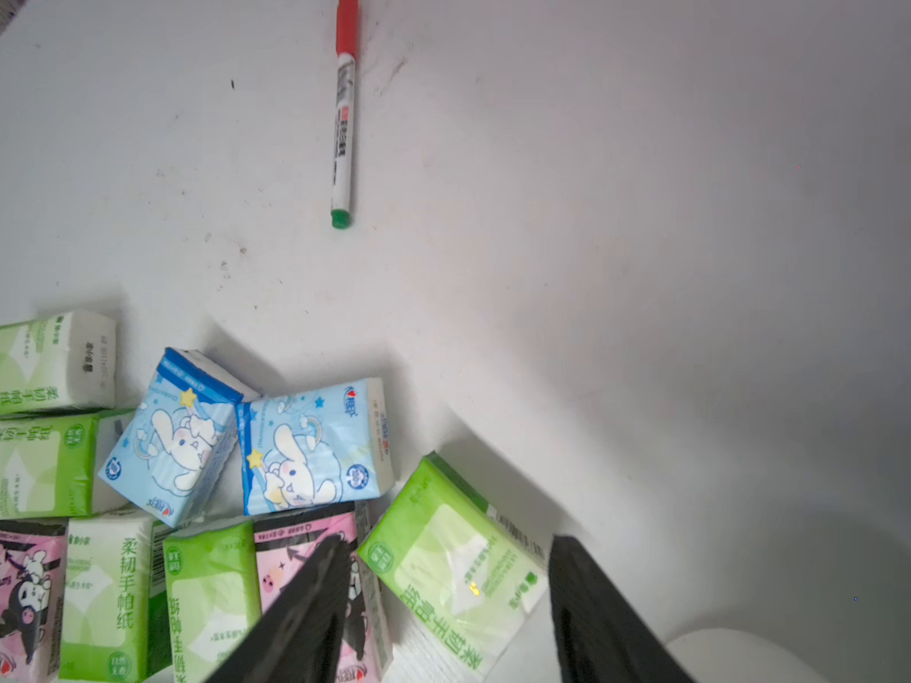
Operator: With the camera held level facing south, which way from centre lies the pink packet at [27, 567], west or east?
[A] east [B] west
Robot: A
Operator: Suppose a hand passes sideways just in front of the lens, blocking the pink packet at [27, 567] earlier than the green packet at [448, 553]. From which side, left or right, did it enter?
[A] right [B] left
Robot: B
Operator: Sorting the green packet at [448, 553] and the green-and-white pocket tissue packet at [46, 456] by pixel x in descending order, which comes first, the green-and-white pocket tissue packet at [46, 456] or the green packet at [448, 553]?
[A] the green packet [B] the green-and-white pocket tissue packet
Robot: A
Operator: Measuring the green-and-white pocket tissue packet at [46, 456]'s sideways offset from the gripper along the camera's left-to-right axis, is it positive or negative?
[A] negative [B] positive
Robot: A
